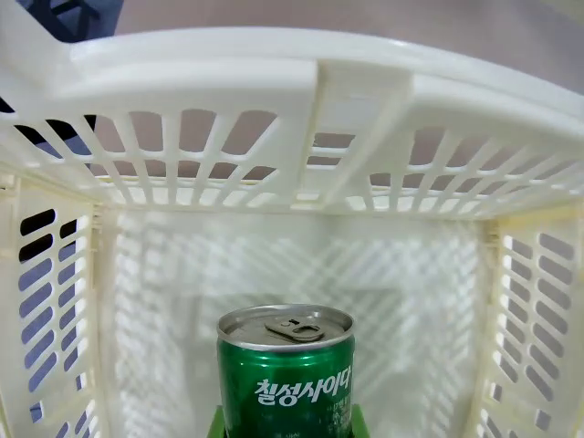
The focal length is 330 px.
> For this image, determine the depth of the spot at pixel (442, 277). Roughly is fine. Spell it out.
Eighteen centimetres.
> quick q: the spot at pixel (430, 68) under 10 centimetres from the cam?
Yep.
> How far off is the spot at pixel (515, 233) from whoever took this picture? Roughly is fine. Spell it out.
Fifteen centimetres.
